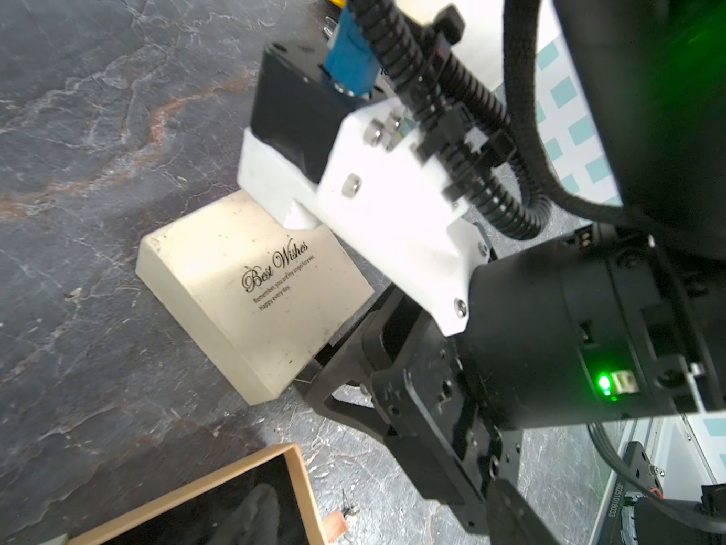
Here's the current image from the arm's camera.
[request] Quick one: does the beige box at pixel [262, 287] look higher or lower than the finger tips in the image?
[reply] In the image, the beige box at pixel [262, 287] appears higher than the finger tips.
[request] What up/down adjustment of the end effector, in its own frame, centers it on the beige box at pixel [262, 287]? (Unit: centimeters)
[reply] Shift 2.4 centimeters up.
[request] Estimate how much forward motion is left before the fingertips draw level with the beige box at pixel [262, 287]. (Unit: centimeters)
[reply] Looks like 8.2 centimeters.
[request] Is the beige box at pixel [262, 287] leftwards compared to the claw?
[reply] yes
